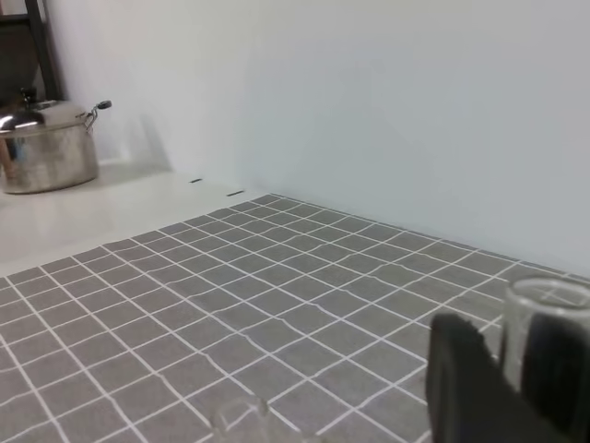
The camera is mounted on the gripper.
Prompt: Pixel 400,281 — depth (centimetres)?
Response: Maybe 55.5 centimetres.

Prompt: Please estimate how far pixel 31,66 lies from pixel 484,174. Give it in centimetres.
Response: roughly 142.4 centimetres

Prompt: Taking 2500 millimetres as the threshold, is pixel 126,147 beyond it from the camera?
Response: No.

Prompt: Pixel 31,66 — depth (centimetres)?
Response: Roughly 158.9 centimetres.

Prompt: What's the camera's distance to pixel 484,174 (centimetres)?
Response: The depth is 58.2 centimetres.

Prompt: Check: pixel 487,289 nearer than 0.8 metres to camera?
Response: Yes.

